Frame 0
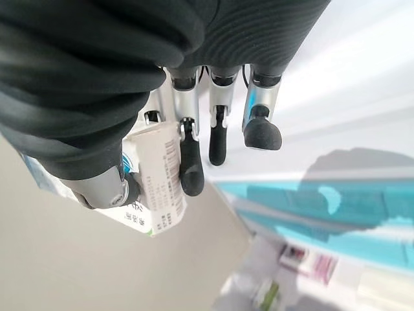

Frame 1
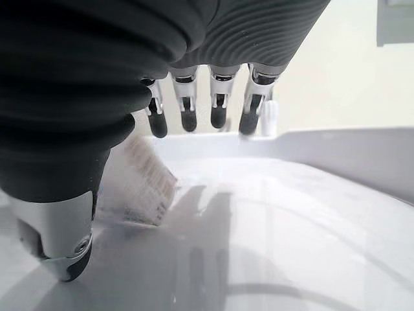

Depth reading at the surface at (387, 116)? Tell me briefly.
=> Its depth is about 20.8 inches.
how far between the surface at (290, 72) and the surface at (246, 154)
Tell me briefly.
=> Approximately 12.3 inches.
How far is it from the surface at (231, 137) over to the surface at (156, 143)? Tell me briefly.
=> Roughly 6.1 inches in a straight line.
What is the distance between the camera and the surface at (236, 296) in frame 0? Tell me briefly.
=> Around 17.2 inches.
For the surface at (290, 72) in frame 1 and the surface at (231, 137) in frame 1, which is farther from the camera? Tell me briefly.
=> It's the surface at (290, 72) in frame 1.
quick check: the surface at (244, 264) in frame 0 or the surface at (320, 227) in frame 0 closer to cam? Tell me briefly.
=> Pretty sure it's the surface at (320, 227) in frame 0.
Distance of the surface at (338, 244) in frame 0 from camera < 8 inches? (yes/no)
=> No.
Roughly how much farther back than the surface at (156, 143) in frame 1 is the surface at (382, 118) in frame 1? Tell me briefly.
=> It's 4.6 inches deeper.
